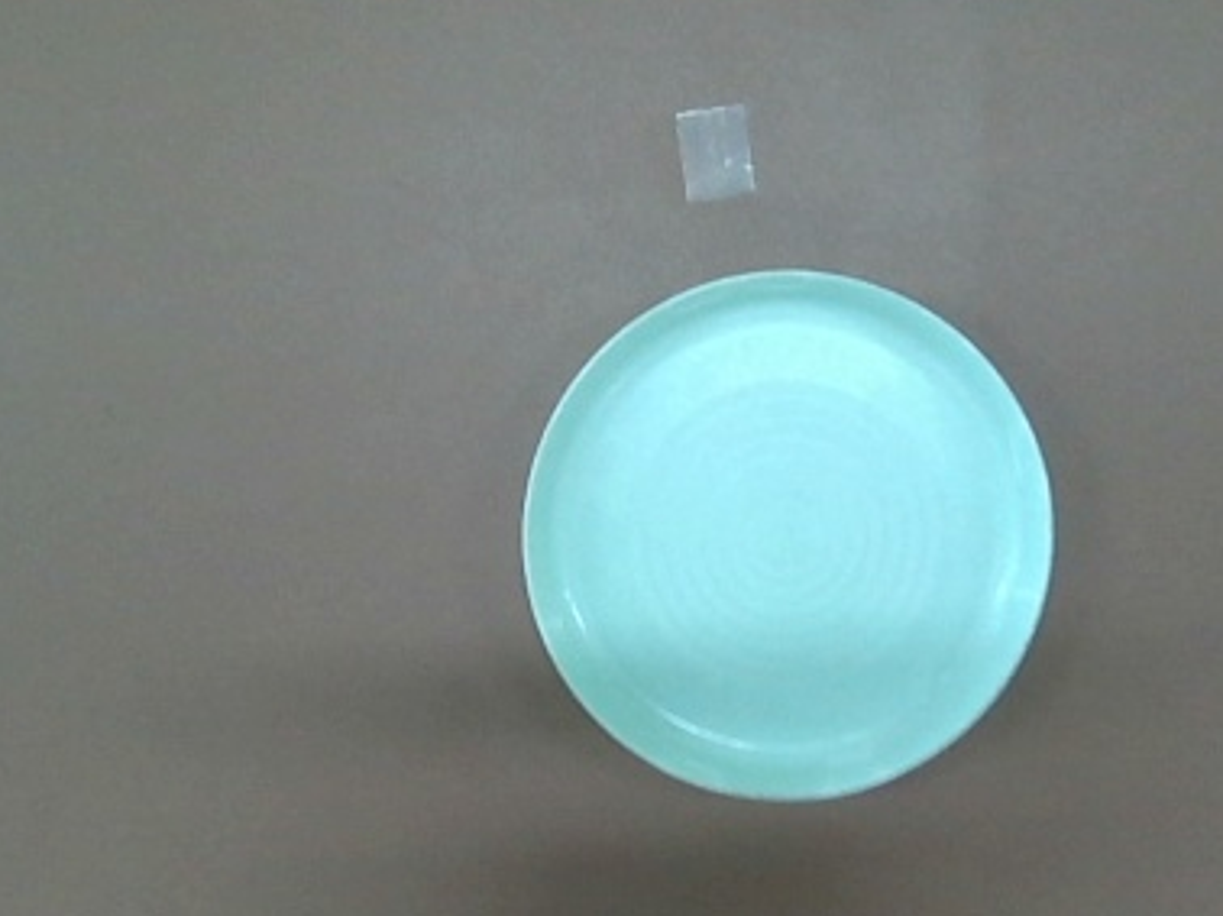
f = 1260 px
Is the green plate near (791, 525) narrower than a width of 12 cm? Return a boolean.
false
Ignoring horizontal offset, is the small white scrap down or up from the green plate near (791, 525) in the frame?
up
